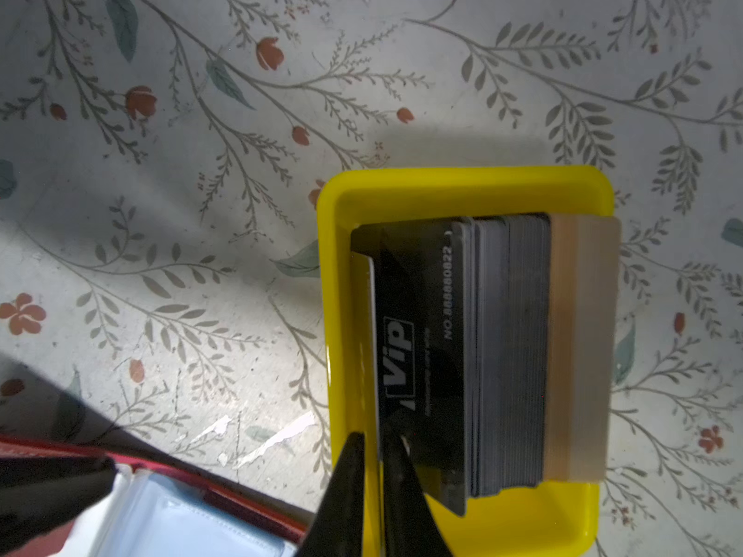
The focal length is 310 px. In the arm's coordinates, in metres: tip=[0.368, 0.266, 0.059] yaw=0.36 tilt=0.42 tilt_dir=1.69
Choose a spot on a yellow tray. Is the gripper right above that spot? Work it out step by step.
Yellow tray: pixel (541, 521)
Where the gripper would land: (369, 386)
Error right in the image ~ 0.066 m
Error up in the image ~ -0.042 m
Image right, in the arm's axes = (cos(yaw), sin(yaw)) = (cos(0.36), sin(0.36)) = (0.936, 0.352)
Image up, in the arm's axes = (-sin(yaw), cos(yaw)) = (-0.352, 0.936)
Move = error right * image right + error up * image up = 0.066 * (0.936, 0.352) + (-0.042) * (-0.352, 0.936) = (0.077, -0.016) m
Goal = tip + move = (0.368, 0.266) + (0.077, -0.016) = (0.445, 0.250) m
Distance to move = sqrt(0.077**2 + (-0.016)**2) = 0.079 m
Lined up (within 0.02 m)? 0.079 >= 0.02, so no
